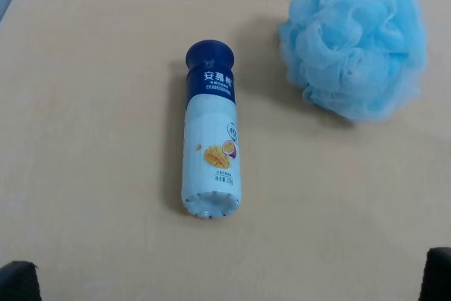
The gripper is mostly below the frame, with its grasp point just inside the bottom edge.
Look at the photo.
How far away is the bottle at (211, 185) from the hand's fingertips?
That's about 24.6 cm.
